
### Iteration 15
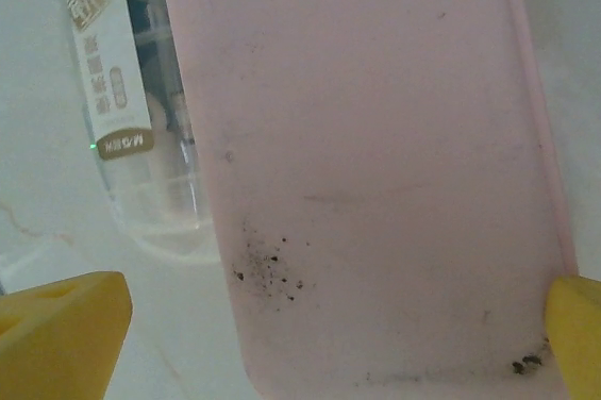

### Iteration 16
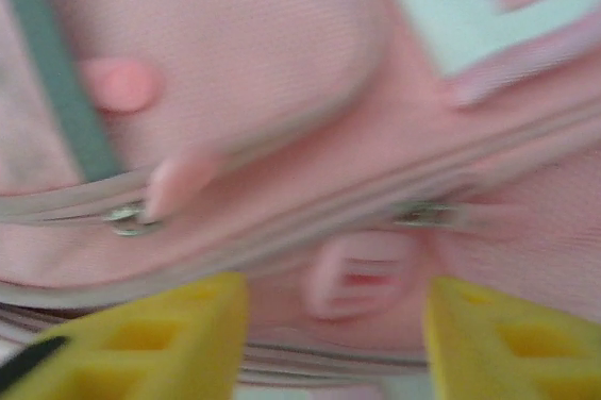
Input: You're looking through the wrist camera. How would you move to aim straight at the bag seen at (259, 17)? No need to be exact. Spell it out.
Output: Left by twenty-five millimetres / up by forty-nine millimetres
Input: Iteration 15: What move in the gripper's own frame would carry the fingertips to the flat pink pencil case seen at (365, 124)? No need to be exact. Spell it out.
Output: Right by six millimetres / up by thirty-four millimetres / forward by eighteen millimetres
